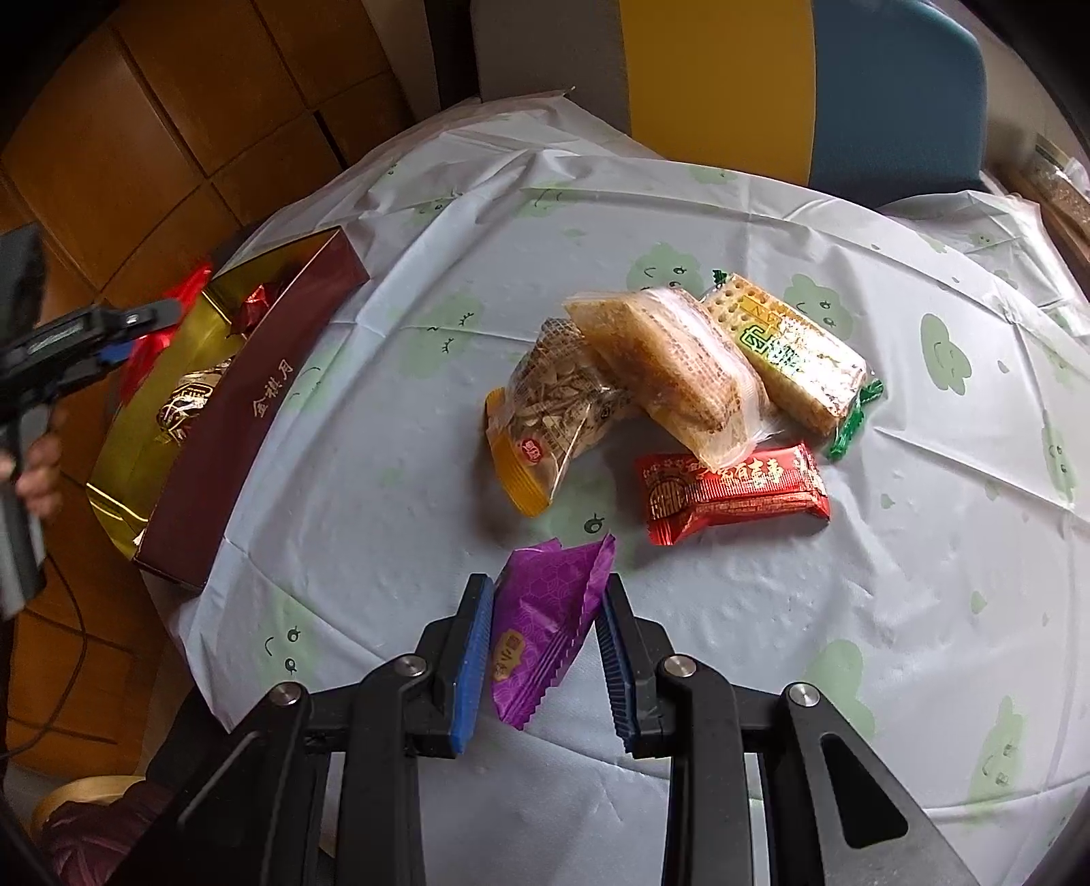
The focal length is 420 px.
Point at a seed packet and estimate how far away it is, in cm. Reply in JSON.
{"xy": [559, 403], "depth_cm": 15.5}
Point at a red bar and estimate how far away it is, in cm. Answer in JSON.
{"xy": [736, 491], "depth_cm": 14.0}
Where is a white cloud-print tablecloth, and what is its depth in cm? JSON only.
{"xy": [818, 614], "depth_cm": 12.7}
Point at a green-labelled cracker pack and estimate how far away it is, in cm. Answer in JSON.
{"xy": [791, 348], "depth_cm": 16.1}
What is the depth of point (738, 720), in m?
0.06
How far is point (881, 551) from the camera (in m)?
0.13
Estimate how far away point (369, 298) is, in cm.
26.2
